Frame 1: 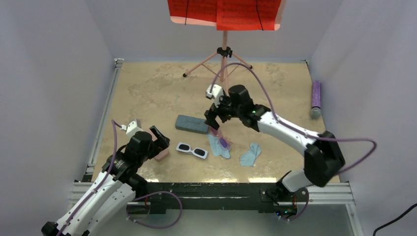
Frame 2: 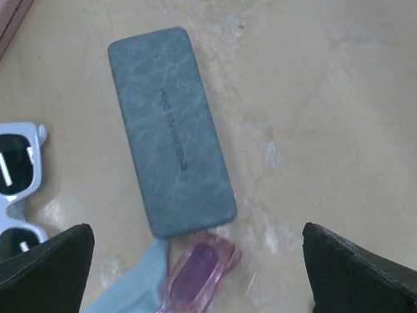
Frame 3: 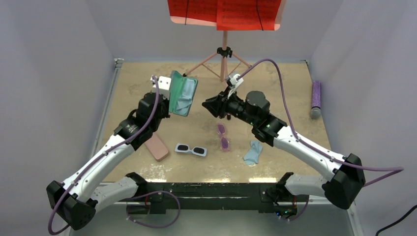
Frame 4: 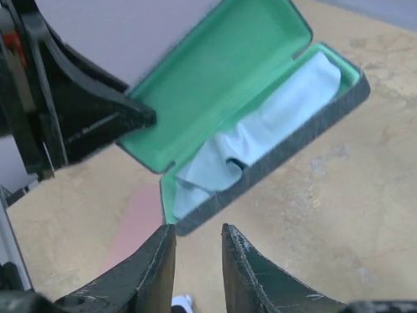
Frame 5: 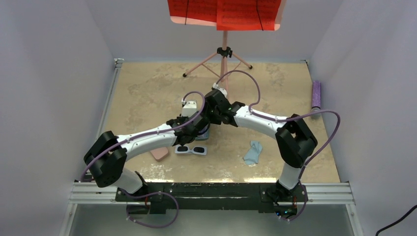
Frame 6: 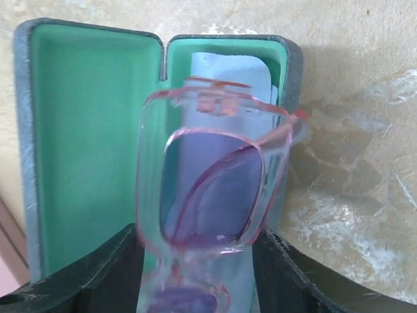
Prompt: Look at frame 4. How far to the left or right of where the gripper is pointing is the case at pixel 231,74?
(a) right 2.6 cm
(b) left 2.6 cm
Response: (a) right 2.6 cm

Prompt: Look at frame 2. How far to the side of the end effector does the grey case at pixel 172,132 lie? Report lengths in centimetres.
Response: Left 1.8 cm

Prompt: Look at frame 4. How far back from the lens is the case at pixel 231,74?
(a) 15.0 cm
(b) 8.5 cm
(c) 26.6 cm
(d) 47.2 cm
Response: (c) 26.6 cm

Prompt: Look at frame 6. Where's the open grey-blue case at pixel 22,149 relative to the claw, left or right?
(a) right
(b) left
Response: (b) left

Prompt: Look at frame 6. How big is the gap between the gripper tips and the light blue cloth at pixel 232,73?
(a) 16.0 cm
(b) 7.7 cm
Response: (b) 7.7 cm

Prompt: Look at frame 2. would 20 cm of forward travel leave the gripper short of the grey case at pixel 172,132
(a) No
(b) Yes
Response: (a) No

